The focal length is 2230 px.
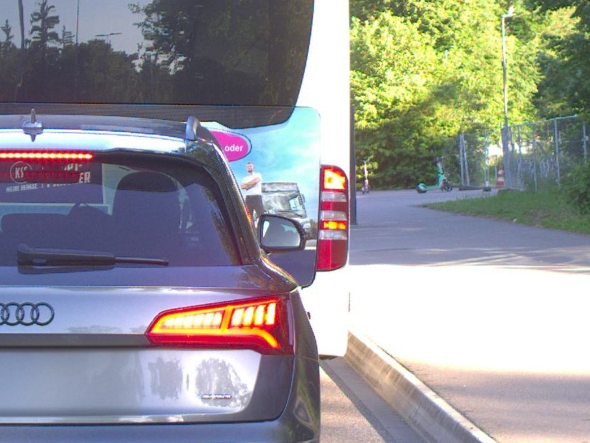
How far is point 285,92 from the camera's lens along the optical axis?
1234 cm

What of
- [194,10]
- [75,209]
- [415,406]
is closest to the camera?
[75,209]

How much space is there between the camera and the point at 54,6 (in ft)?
40.0

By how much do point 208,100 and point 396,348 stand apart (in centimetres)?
368

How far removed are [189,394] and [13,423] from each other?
1.72ft

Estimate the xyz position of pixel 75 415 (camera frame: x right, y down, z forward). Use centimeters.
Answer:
(-64, 57, 652)

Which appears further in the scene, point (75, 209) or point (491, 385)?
point (491, 385)

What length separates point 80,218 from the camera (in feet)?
22.0

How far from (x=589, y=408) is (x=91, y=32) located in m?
3.38

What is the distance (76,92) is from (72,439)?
235 inches

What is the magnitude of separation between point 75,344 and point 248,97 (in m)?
5.82

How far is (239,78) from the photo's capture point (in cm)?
1231

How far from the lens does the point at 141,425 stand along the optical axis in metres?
6.59

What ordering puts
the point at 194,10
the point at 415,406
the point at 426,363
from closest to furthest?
the point at 194,10 → the point at 415,406 → the point at 426,363

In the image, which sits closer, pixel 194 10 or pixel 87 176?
pixel 87 176

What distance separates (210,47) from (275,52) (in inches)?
14.7

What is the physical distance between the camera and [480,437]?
10980mm

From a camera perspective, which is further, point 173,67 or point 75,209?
point 173,67

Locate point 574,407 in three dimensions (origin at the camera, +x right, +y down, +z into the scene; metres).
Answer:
(1.47, 0.98, 11.94)

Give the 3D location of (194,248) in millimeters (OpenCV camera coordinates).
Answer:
(-330, 90, 7337)

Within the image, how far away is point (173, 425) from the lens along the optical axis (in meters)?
6.58

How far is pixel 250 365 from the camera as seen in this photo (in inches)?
263

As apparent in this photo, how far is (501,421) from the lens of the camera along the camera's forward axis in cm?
1139
